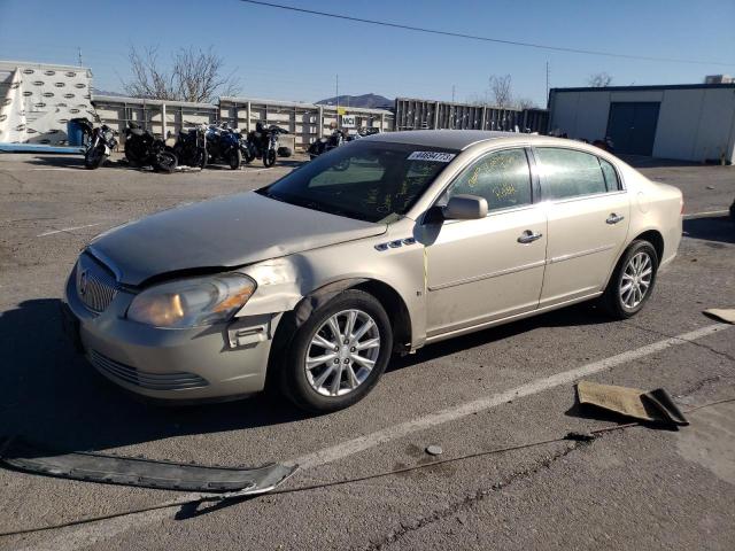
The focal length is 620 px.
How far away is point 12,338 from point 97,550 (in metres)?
2.47

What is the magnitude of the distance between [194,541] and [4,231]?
661 centimetres

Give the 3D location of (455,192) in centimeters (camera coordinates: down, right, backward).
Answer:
(-54, 57, -402)

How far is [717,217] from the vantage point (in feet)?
39.1

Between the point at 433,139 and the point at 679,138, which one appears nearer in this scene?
the point at 433,139

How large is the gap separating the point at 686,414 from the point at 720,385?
64 cm

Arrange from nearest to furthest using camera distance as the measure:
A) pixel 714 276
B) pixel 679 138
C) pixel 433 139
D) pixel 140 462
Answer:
pixel 140 462 < pixel 433 139 < pixel 714 276 < pixel 679 138

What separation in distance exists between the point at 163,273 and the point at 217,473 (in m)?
1.02

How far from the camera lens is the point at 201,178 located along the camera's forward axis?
14.4 meters

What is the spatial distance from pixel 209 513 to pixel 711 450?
2.68 m

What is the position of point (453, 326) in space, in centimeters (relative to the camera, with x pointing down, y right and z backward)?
(34, 56, -405)

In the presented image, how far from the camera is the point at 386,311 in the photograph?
3.77 meters

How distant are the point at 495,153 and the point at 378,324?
1.56 m

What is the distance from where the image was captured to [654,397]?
3.86 metres

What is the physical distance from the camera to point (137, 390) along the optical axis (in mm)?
3090

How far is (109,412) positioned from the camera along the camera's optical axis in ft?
11.3

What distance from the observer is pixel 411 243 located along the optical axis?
12.2 ft

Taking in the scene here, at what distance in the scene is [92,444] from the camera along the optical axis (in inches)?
124

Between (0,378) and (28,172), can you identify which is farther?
(28,172)

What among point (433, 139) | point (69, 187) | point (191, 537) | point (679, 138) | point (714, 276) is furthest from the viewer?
point (679, 138)

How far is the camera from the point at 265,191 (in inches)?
186

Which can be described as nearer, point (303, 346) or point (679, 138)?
point (303, 346)

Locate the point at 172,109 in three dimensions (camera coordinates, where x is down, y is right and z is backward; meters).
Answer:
(-5.57, -6.53, -20.67)
